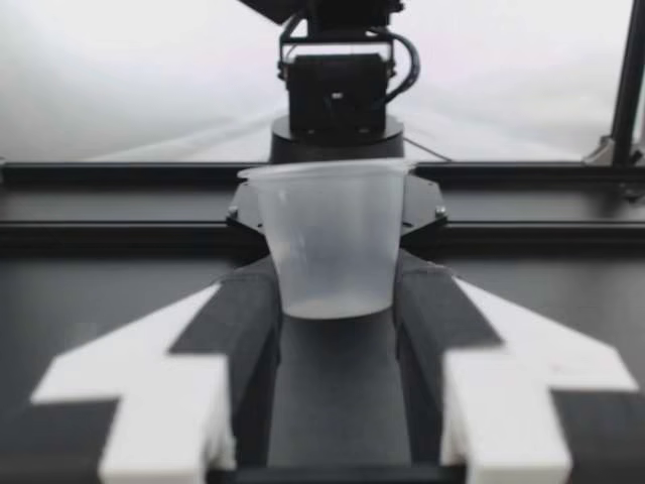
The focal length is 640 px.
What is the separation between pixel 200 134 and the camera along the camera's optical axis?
922 millimetres

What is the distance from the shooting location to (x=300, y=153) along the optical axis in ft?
1.76

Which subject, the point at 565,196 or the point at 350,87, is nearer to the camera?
the point at 350,87

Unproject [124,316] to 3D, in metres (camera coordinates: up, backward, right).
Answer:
(-0.056, -0.466, -0.158)

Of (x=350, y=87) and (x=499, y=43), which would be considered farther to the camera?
(x=499, y=43)

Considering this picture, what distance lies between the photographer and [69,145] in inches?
34.09

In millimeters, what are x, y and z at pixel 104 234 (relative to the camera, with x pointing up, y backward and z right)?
(4, -577, -214)

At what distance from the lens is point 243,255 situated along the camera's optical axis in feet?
1.82

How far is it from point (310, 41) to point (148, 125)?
1.446ft

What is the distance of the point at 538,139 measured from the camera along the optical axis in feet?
2.82

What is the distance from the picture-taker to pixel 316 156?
1.732 feet

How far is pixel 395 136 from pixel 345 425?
0.28 m

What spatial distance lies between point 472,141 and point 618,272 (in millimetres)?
397

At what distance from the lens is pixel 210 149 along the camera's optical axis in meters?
0.87

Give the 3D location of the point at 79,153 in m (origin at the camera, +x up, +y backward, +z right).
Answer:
(0.116, -0.876, -0.359)

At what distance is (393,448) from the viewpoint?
345 mm

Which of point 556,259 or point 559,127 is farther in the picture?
point 559,127

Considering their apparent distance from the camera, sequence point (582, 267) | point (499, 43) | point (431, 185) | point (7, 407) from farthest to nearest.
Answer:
point (499, 43) > point (431, 185) > point (582, 267) > point (7, 407)

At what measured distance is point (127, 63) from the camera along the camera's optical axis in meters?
0.85

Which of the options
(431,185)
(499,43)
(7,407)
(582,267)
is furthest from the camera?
(499,43)

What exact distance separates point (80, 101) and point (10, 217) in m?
0.27

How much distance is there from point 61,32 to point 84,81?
0.211ft

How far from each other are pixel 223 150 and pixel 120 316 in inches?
16.96
